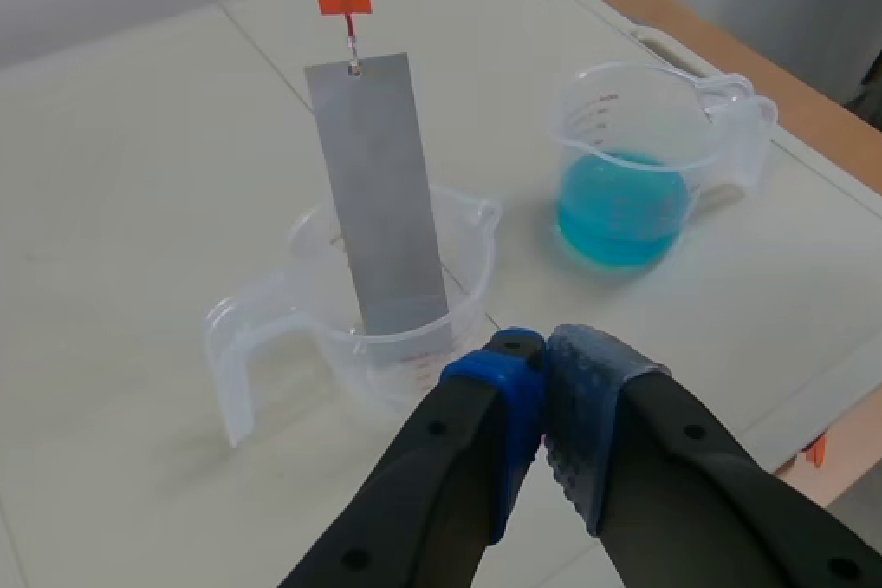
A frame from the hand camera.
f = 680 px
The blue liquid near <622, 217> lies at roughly thirty-seven centimetres from the camera.
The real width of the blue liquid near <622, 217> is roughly seven centimetres.
